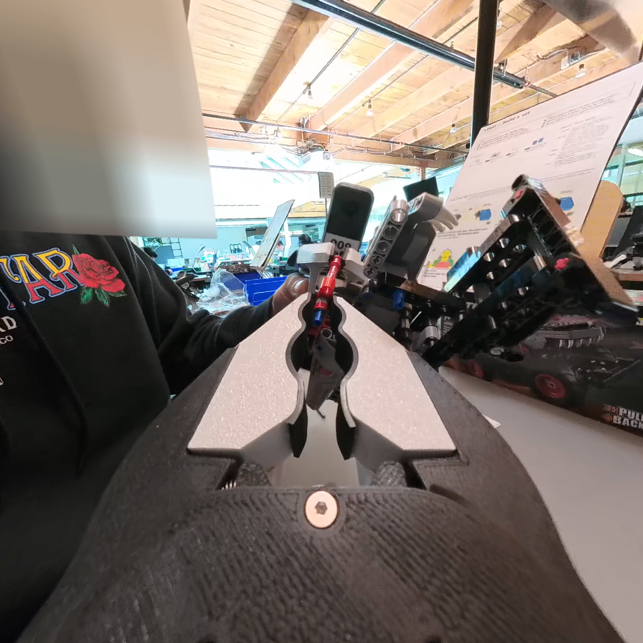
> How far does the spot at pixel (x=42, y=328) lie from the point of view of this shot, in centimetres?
23.6 cm.
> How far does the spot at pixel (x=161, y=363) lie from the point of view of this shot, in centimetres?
39.3 cm.
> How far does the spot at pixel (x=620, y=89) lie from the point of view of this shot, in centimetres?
44.9 cm.
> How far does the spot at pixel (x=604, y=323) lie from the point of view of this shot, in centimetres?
29.3 cm.
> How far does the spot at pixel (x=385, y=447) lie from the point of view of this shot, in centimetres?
6.5 cm.
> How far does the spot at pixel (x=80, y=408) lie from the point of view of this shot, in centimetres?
24.5 cm.
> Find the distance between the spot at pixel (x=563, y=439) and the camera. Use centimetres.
29.4 cm.
